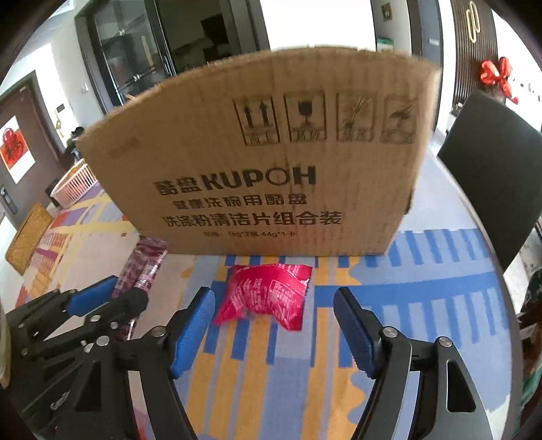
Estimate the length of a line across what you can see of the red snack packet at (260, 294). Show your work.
Actual size ≈ 6.0 cm
Endpoints: (224, 292), (304, 298)
Size in pixels = √((304 − 224)² + (298 − 292)²) = 80 px
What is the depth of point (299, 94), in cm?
7.1
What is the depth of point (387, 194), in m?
0.107
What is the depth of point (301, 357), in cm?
12.5
